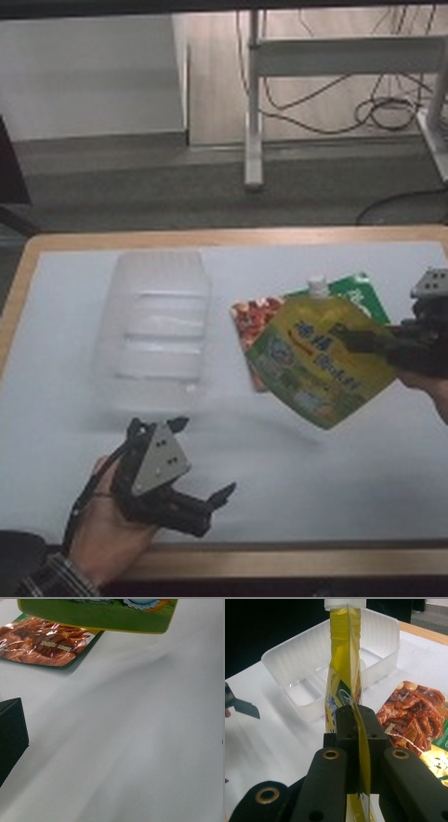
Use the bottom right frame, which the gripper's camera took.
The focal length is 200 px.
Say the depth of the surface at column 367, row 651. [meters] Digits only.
0.465
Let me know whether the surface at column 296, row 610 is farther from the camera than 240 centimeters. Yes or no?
No
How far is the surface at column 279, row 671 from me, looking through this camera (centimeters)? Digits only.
40.7
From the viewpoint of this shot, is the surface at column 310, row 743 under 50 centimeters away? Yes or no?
Yes
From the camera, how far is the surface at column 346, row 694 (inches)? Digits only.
4.6
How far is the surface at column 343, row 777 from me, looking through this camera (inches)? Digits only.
2.4
